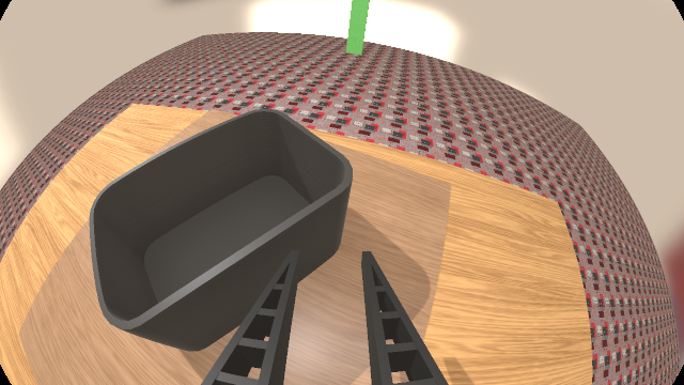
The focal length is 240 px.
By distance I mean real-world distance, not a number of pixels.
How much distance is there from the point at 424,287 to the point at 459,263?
1.52 inches

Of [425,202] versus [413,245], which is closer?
[413,245]

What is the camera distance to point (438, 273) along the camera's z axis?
161 mm

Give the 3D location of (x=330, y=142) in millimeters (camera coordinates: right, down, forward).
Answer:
(-12, -53, 252)

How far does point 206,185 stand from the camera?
0.163 metres

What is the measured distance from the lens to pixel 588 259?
1.014 meters

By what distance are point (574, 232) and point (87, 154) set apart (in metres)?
2.385

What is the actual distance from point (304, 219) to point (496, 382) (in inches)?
6.78

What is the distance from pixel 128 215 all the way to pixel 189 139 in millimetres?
72

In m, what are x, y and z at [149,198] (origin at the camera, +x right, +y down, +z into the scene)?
(-0.134, 0.004, 0.128)

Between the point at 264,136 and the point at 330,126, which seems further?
the point at 330,126

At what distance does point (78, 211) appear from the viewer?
0.489 feet

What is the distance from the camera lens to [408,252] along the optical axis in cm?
17.1

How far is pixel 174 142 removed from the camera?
0.765 feet

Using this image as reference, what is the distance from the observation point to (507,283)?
15.6 centimetres

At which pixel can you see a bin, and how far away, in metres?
(212, 221), 0.168 metres

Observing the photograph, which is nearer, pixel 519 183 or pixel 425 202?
pixel 425 202

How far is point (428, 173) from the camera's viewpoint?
235mm
